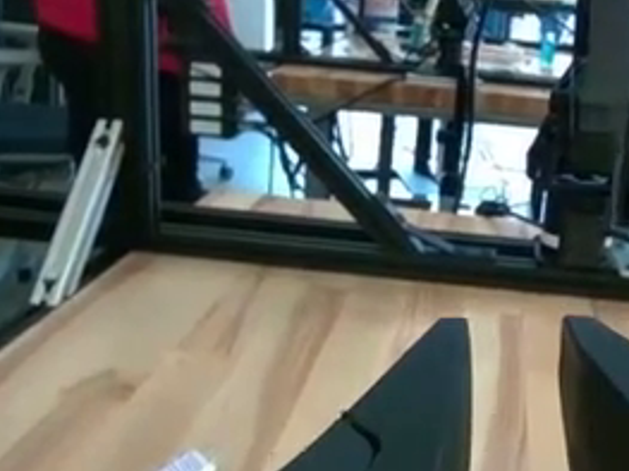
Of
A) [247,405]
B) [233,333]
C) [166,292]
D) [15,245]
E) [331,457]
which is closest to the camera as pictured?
[331,457]

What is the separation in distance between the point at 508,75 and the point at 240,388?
4.380 feet

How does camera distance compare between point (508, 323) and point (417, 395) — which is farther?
point (508, 323)

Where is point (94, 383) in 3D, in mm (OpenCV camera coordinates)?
(-121, 84, 471)

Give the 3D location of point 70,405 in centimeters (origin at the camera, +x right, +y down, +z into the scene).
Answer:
(-12.8, 9.1, 44.9)

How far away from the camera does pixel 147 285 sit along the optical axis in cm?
59.9

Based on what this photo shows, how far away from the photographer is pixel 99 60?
616mm

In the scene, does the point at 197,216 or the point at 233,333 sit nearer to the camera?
the point at 233,333

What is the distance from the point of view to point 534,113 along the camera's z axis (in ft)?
4.81

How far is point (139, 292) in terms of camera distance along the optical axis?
59.0 centimetres

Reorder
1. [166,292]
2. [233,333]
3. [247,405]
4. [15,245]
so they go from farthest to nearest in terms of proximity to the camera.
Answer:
[15,245] > [166,292] > [233,333] > [247,405]

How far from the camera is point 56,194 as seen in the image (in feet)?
2.40

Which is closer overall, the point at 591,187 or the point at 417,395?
the point at 417,395

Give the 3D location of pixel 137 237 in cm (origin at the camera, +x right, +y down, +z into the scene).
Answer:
(-13.7, 0.2, 65.6)

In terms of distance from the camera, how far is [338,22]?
80.33 inches

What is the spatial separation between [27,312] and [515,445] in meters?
0.34

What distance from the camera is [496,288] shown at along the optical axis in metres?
0.60

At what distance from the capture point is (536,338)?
52.3 centimetres

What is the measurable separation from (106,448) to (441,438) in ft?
1.21

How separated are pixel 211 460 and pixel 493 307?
259mm

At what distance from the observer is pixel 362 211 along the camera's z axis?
0.61 meters

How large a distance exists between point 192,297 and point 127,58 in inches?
7.30

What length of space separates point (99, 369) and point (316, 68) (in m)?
1.28
